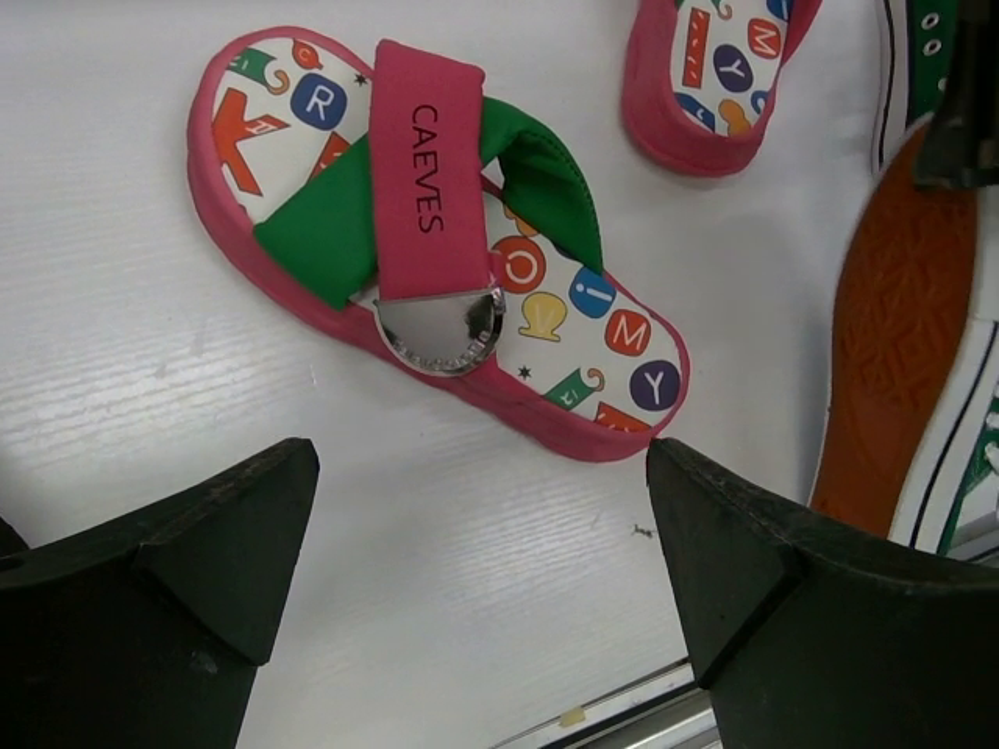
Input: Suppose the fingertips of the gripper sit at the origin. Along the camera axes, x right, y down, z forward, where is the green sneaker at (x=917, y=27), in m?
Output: 0.261, -0.236, 0.224
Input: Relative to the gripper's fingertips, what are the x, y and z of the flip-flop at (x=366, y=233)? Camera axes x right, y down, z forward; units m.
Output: -0.047, -0.074, 0.084
